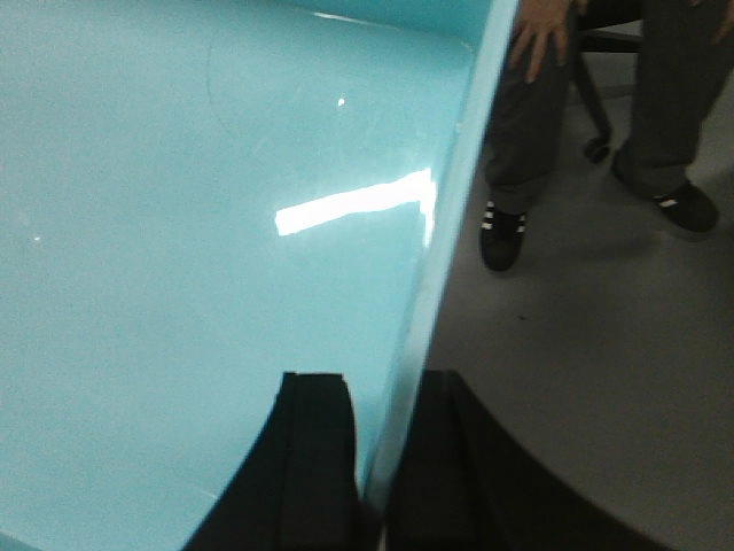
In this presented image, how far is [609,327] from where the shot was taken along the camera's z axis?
119.6 centimetres

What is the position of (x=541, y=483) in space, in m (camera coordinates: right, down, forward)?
(0.024, 0.030, 0.077)

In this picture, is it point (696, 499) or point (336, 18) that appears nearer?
point (336, 18)

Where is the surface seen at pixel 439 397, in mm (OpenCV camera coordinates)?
(13, 25, 103)

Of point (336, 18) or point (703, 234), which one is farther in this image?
point (703, 234)

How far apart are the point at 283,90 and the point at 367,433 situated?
0.124 metres

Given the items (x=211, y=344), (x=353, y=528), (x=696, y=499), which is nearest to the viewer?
(x=353, y=528)

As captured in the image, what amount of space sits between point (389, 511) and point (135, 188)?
16.3 cm

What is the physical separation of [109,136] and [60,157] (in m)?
0.022

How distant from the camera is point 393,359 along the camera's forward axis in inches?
7.80

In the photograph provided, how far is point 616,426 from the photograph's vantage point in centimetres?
111.5

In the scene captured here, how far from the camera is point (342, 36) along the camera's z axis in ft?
0.711

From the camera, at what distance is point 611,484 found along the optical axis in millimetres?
1074

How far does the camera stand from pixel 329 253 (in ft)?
0.640

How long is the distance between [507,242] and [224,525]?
1236mm

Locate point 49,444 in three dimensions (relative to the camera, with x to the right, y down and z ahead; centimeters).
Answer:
(-11.0, 6.5, 20.1)

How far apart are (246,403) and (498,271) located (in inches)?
44.77

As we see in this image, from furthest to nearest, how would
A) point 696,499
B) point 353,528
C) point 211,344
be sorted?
1. point 696,499
2. point 211,344
3. point 353,528

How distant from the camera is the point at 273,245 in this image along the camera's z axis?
0.645 ft

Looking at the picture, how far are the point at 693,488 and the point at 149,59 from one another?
1.199 metres

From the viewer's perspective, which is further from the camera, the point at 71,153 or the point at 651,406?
the point at 651,406

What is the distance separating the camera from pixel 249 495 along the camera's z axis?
3.08 inches

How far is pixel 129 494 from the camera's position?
19.3 cm
